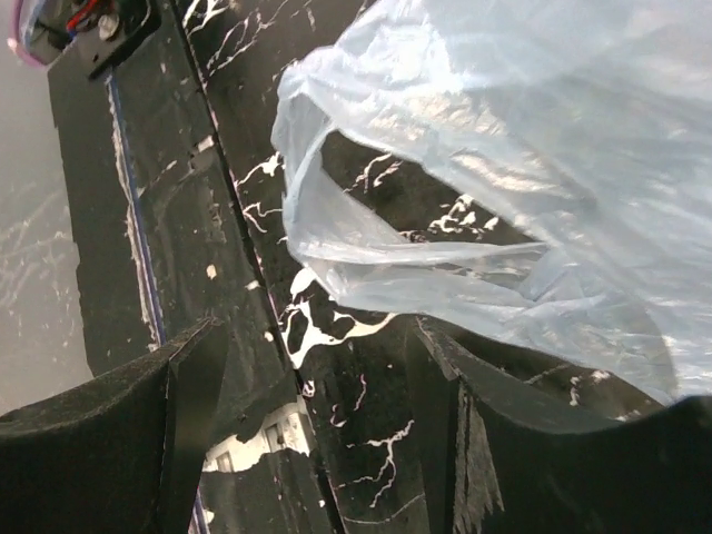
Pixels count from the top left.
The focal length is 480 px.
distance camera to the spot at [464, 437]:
8.7 cm
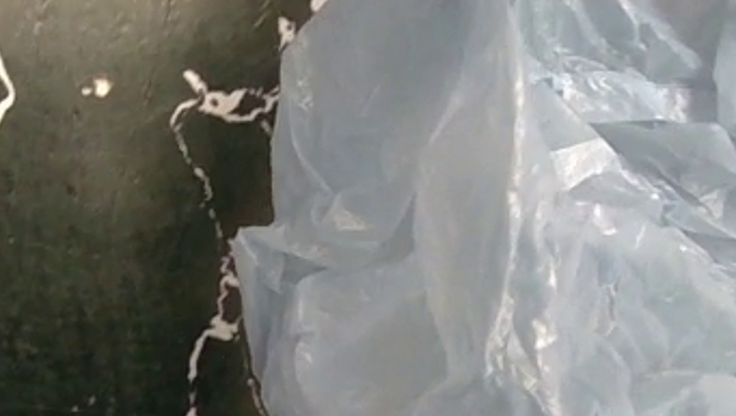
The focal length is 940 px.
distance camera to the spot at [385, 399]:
13.7 cm
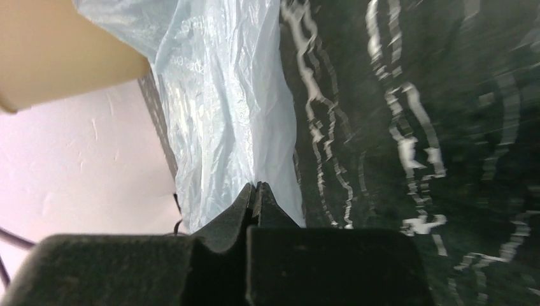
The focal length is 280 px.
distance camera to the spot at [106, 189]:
79.1 cm
